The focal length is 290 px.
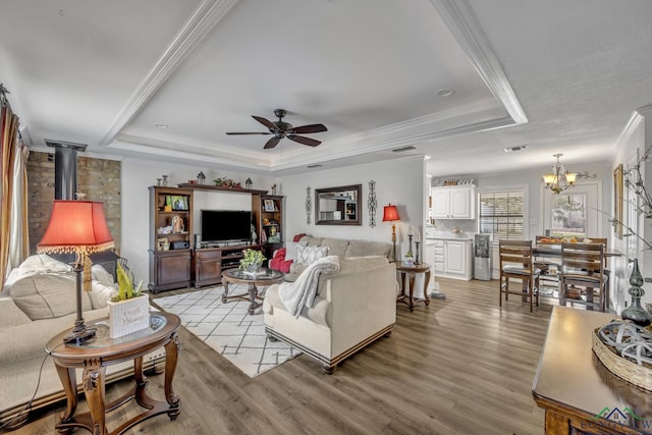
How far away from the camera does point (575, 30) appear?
168 centimetres

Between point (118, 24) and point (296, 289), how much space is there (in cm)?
235

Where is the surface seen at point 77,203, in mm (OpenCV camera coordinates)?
(-1478, -85, 1732)

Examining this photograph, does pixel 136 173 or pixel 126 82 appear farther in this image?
pixel 136 173

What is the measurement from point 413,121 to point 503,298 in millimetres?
3386

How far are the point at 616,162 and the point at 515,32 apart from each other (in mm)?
4582

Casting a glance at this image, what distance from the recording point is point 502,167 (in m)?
6.04

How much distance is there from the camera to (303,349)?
9.13ft

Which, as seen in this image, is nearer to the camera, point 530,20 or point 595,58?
point 530,20

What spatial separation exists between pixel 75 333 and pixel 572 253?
5.41 m

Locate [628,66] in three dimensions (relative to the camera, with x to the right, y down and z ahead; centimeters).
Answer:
(212, -106, 204)

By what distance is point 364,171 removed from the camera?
565 cm

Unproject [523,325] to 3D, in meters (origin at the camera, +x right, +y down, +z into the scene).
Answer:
(2.51, 1.38, 3.71)

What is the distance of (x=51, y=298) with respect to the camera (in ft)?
6.94

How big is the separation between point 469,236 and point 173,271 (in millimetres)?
6459

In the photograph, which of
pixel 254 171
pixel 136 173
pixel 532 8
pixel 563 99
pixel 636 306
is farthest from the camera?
pixel 254 171

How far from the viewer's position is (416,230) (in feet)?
16.1

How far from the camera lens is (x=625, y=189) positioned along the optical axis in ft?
12.5

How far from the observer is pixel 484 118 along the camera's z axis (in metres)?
3.38

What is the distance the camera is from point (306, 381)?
2449 mm

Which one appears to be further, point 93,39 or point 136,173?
point 136,173

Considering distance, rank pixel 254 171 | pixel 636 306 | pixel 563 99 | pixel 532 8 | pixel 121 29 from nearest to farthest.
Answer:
pixel 636 306, pixel 532 8, pixel 121 29, pixel 563 99, pixel 254 171

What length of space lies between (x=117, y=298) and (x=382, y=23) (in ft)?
8.28
